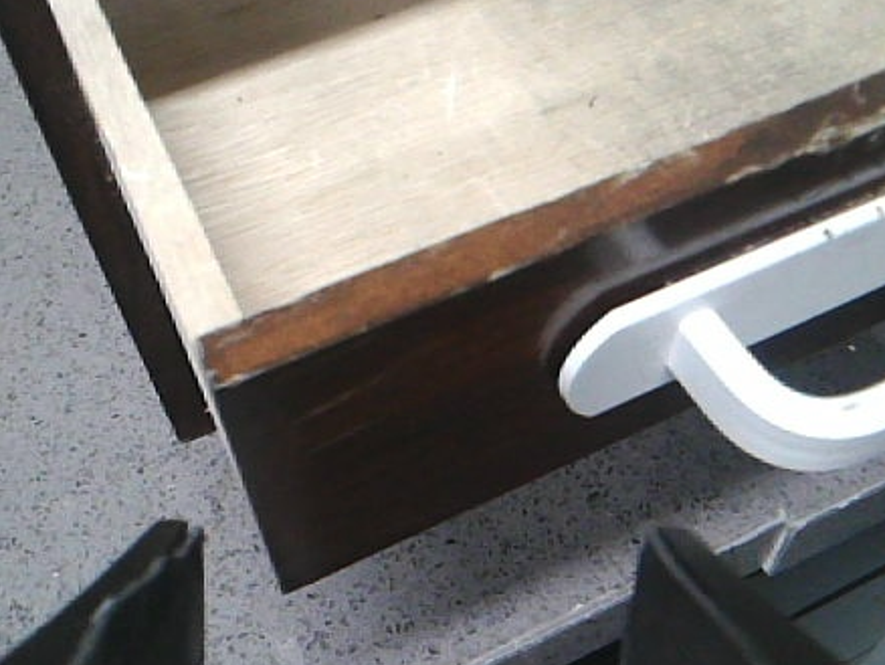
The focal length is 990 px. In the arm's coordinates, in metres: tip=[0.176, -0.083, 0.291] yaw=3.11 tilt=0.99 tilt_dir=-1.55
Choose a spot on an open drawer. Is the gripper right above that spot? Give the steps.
Open drawer: at (376, 411)
Going straight down, the gripper lands: below the image
Offset right in the image ≈ -0.008 m
Offset up in the image ≈ 0.036 m
Image right, in the arm's axes = (cos(yaw), sin(yaw)) = (cos(3.11), sin(3.11)) = (-1.000, 0.032)
Image up, in the arm's axes = (-sin(yaw), cos(yaw)) = (-0.032, -1.000)
Move = offset right × image right + offset up × image up = -0.008 × (-1.000, 0.032) + 0.036 × (-0.032, -1.000) = (0.007, -0.036) m
New position = tip + move = (0.176, -0.083) + (0.007, -0.036) = (0.183, -0.119) m
Distance to move = √(0.007² + (-0.036)²) = 0.037 m
Lined up (within 0.02 m)? 0.037 ≥ 0.02, so no
